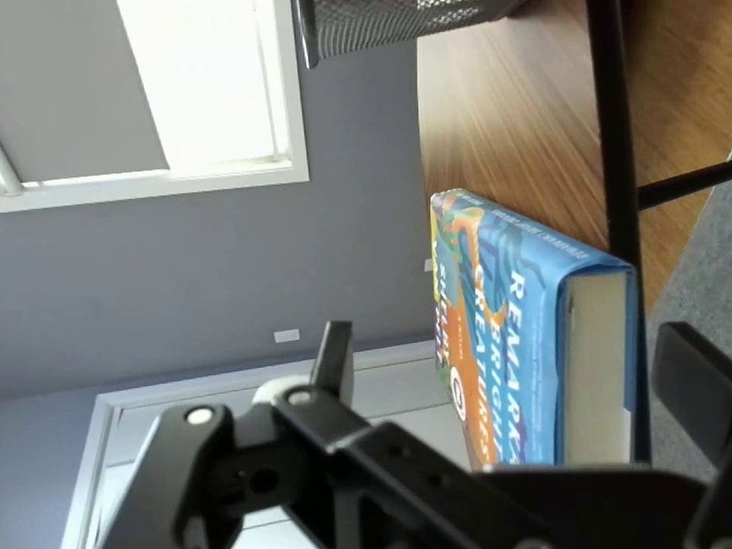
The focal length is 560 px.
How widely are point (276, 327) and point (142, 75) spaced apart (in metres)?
1.32

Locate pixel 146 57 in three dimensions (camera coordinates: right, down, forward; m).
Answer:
(-0.715, -0.709, 1.879)

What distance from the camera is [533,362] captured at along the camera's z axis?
0.24 meters

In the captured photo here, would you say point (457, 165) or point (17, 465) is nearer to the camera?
point (457, 165)

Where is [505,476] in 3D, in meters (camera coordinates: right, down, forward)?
(0.024, 0.034, 0.093)

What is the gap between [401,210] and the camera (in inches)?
97.24

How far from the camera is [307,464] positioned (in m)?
0.12

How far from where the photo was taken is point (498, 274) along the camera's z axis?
10.87 inches

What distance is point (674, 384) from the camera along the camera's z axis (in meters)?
0.14

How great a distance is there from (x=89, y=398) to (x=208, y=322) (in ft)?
2.39

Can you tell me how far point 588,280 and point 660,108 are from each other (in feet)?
5.06

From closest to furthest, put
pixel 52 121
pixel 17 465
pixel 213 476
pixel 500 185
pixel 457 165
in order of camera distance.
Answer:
pixel 213 476 → pixel 500 185 → pixel 457 165 → pixel 52 121 → pixel 17 465

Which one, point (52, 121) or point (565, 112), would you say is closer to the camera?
point (565, 112)

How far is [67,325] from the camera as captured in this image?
2.55 meters

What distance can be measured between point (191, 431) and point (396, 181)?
2296mm

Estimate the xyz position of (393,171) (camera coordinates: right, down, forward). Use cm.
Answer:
(11.8, -42.8, 231.7)

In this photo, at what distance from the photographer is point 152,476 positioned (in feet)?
0.31

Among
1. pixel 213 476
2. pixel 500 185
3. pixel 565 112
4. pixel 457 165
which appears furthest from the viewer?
pixel 457 165

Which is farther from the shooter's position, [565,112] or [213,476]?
[565,112]

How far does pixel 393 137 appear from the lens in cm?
221.1

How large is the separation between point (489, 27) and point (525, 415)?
0.24 metres

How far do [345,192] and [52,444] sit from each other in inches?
68.91

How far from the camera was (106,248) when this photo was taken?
90.75 inches
